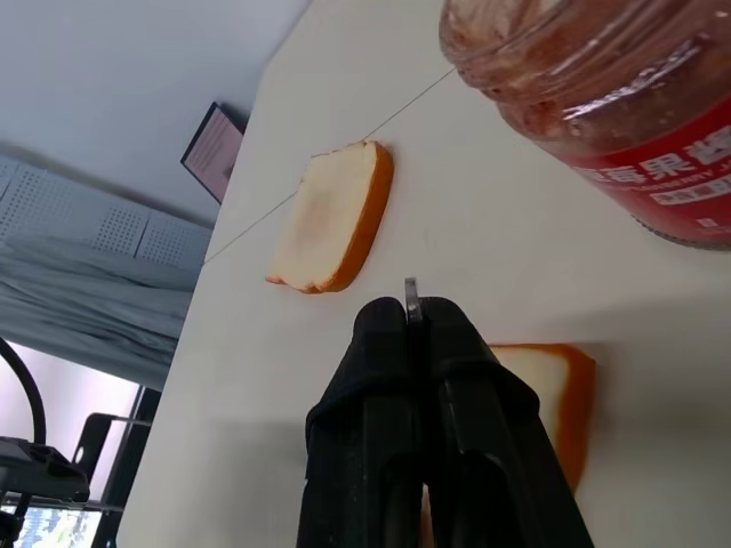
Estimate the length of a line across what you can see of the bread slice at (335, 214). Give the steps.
Real size ≈ 10.6 cm
Endpoints: (307, 293), (362, 141)
Apparent size = √((362 - 307)² + (293 - 141)²) = 162 px
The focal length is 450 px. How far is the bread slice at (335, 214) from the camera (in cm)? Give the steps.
Distance from the camera = focal length × real size / apparent size = 450 × 10.6 / 162 = 29.4 cm
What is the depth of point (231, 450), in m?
0.341
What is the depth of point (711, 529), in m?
0.095
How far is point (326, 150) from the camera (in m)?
0.389
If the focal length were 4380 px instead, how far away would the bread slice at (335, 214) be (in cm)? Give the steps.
Distance from the camera = focal length × real size / apparent size = 4380 × 10.6 / 162 = 286.6 cm
